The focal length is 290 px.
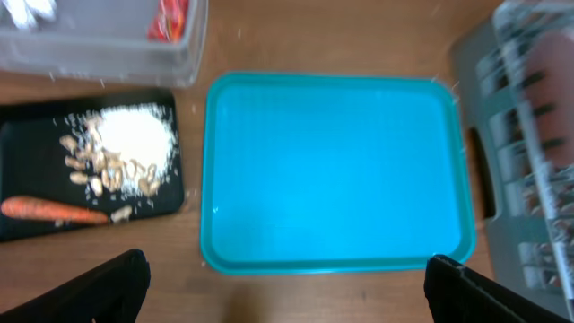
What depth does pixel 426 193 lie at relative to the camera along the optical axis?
466 mm

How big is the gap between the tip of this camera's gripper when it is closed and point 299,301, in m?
0.358

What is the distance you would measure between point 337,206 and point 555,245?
0.279m

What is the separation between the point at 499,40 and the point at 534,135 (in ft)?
0.495

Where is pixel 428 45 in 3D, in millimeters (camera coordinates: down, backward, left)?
(-214, -527, -255)

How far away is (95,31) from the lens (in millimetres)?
461

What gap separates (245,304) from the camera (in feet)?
1.327

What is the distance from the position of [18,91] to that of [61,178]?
0.510 feet

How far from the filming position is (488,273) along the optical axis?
17.71 inches

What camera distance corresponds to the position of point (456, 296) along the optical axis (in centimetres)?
7.9

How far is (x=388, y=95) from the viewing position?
19.56 inches

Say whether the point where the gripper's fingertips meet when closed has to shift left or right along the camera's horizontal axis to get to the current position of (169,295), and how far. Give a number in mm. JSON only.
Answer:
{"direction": "left", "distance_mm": 162}

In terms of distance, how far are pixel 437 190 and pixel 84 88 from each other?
576mm

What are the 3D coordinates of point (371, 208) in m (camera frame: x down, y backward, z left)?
(0.071, -0.452, -0.129)

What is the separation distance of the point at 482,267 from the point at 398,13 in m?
0.460

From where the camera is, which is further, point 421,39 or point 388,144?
point 421,39

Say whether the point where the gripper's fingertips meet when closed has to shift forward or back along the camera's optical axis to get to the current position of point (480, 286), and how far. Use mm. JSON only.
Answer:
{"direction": "back", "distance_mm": 24}

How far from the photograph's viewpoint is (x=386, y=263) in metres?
0.429

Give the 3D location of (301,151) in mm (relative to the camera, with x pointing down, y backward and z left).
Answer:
(-18, -460, -21)

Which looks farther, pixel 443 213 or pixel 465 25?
pixel 465 25

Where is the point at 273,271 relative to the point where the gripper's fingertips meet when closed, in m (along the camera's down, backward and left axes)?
(0.119, -0.313, 0.019)

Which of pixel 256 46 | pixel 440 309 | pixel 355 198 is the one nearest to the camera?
pixel 440 309

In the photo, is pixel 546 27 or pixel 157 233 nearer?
pixel 157 233

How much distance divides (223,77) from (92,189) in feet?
0.828

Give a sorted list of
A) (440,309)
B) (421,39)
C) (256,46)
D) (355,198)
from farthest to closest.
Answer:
(421,39)
(256,46)
(355,198)
(440,309)

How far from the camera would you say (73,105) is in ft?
1.362

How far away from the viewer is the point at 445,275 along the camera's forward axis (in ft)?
0.277
